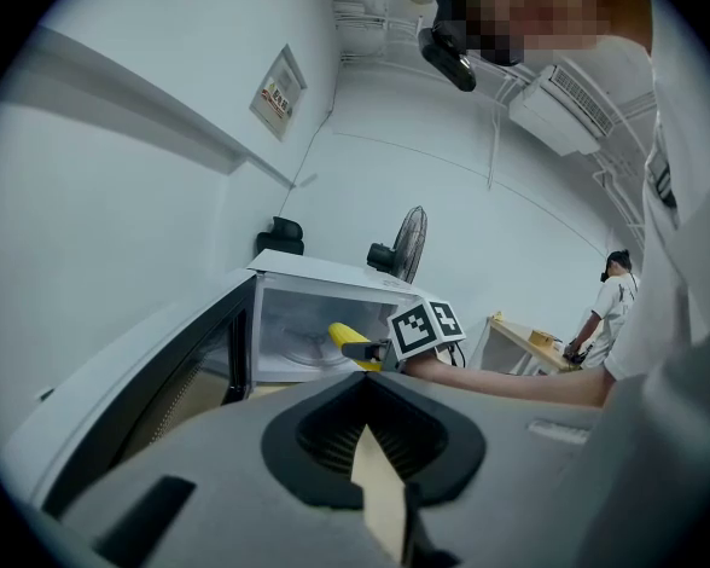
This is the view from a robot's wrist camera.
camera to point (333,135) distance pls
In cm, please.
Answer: 149.2
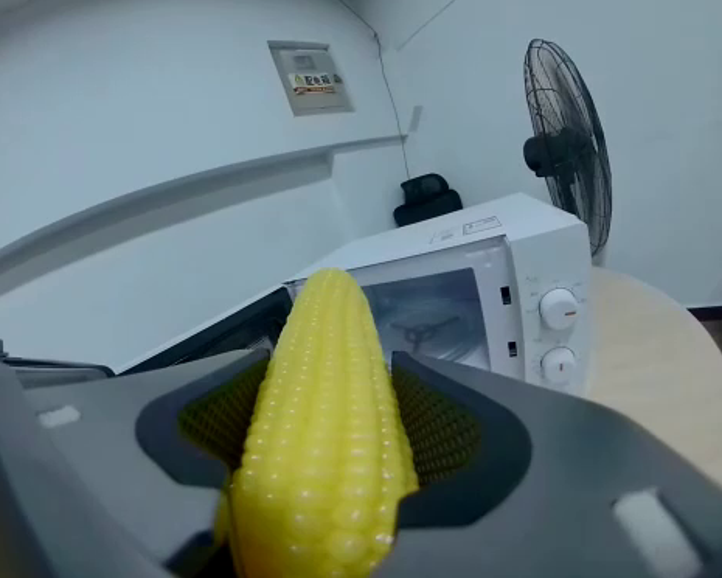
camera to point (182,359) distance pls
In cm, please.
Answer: 26.5
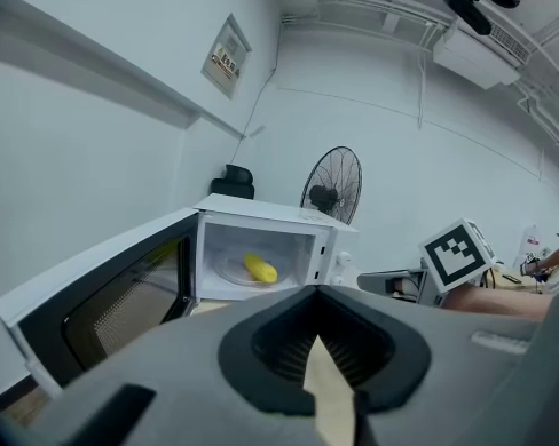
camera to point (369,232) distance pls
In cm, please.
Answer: 163.3
